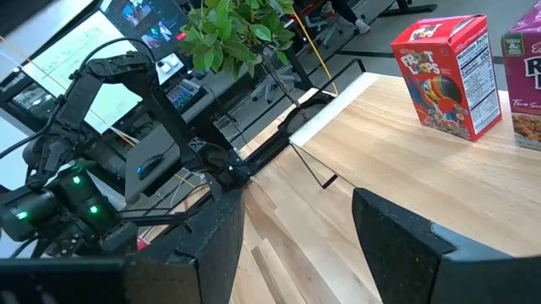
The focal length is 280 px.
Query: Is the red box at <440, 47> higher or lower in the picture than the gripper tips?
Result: Higher
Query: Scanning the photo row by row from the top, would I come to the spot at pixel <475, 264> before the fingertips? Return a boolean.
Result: False
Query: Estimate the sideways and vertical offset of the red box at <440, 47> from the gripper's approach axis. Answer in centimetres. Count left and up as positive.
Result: -13.6, 5.8
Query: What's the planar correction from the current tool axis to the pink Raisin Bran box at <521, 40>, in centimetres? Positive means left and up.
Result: -16.6, 6.2
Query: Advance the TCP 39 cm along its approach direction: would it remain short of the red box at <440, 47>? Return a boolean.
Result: False
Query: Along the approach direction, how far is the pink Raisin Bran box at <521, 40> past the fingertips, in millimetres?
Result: 116
